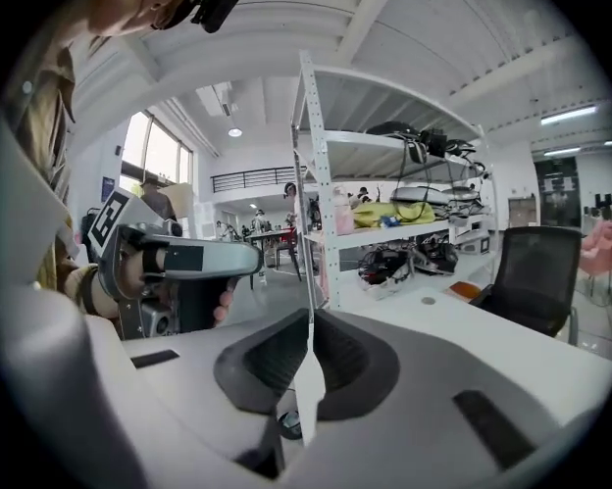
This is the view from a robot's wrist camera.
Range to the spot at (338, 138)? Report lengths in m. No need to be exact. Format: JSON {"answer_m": 0.49}
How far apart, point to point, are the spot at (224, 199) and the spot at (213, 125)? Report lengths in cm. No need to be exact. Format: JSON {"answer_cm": 308}
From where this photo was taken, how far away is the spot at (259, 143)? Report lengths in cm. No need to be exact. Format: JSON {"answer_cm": 566}
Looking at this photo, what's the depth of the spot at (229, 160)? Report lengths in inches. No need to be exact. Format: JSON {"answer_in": 221}
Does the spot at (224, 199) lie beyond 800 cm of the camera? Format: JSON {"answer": false}
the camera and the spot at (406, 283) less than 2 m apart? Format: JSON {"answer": true}
